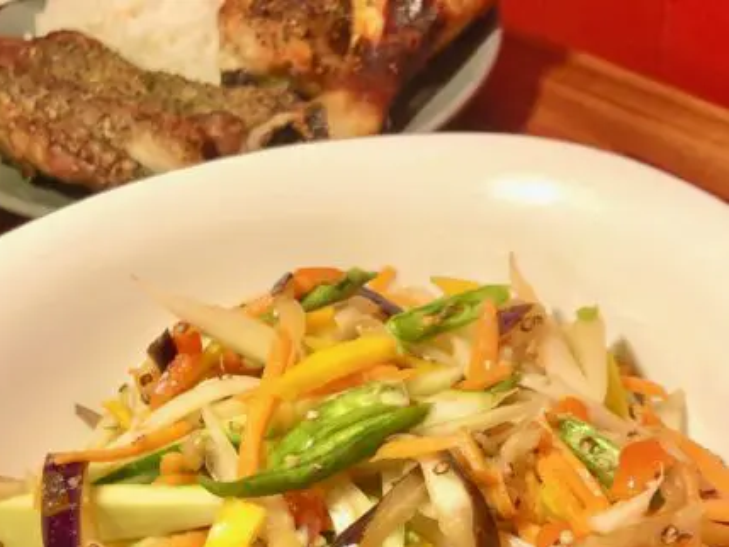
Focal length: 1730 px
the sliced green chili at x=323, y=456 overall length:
5.0 cm
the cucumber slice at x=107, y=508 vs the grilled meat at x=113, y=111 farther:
The grilled meat
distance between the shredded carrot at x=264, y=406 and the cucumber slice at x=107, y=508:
4.3 cm
